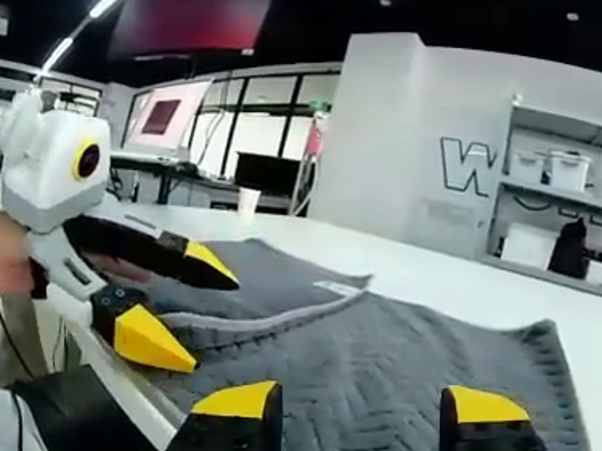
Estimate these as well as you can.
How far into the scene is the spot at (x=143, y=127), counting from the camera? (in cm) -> The z-distance from the camera to the spot at (x=143, y=127) is 96.8 centimeters.
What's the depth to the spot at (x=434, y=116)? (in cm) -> The distance from the camera to the spot at (x=434, y=116) is 279.3 centimeters.
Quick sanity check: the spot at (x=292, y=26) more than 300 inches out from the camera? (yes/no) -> No
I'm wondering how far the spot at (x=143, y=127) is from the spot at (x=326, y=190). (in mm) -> Taking depth into account, the spot at (x=326, y=190) and the spot at (x=143, y=127) are 2265 millimeters apart.
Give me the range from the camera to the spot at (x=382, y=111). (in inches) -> In this image, the depth of the spot at (x=382, y=111) is roughly 112.7 inches.
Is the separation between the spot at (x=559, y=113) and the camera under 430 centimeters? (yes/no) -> Yes
